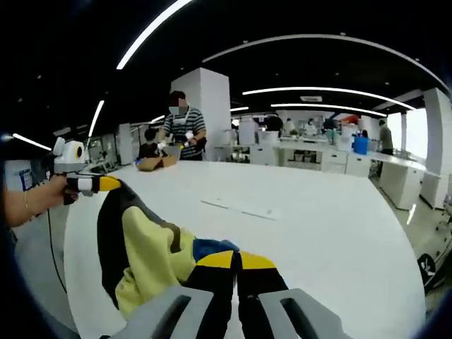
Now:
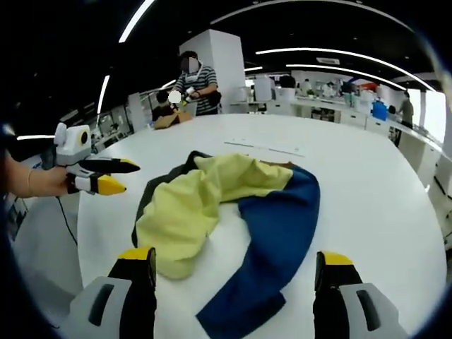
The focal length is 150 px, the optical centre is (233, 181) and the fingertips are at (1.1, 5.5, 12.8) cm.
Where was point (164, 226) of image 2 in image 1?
[141, 297]
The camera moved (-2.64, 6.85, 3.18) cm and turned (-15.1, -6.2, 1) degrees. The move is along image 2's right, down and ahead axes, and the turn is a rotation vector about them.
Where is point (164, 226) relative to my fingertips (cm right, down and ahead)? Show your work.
Match in image 1: (141, 297)
Lens distortion: too large to triangulate
Depth by eye ≈ 16.8 cm
Right of the camera ≈ -8.6 cm
Down from the camera ≈ 5.7 cm
Offset = (right, down, depth) - fingertips = (-8.6, 5.7, 16.8) - (1.1, 5.5, 12.8) = (-9.7, 0.2, 4.0) cm
Is that point where the fingertips would close? no
